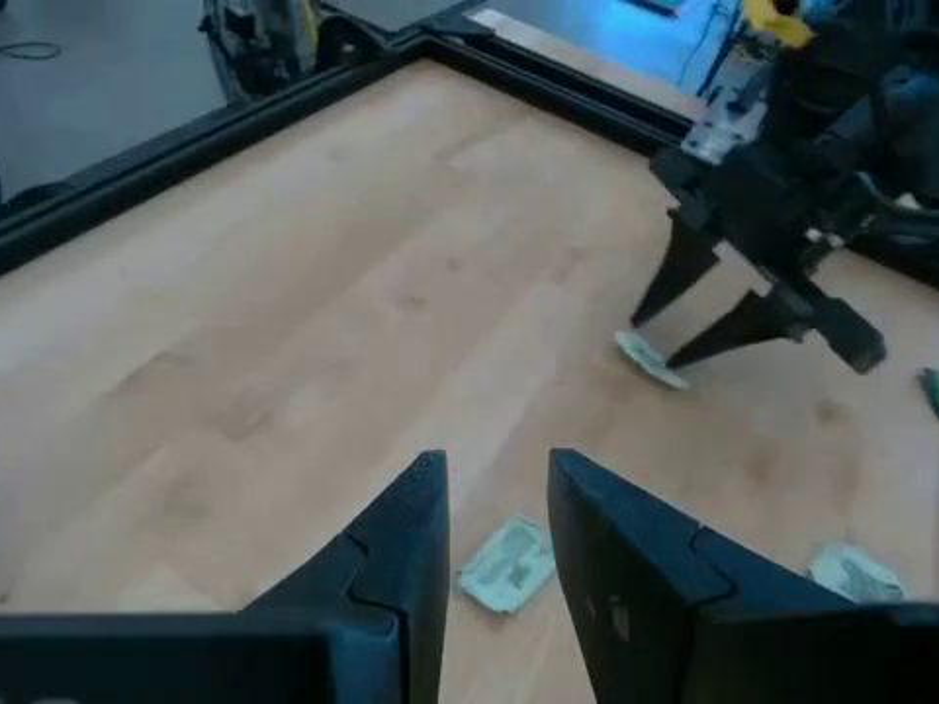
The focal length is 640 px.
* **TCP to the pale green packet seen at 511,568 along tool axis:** 15 cm
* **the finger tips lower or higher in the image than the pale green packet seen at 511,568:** Higher
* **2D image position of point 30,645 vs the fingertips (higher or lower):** Lower
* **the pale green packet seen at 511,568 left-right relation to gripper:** Right
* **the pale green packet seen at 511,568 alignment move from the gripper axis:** 2 cm right and 14 cm down
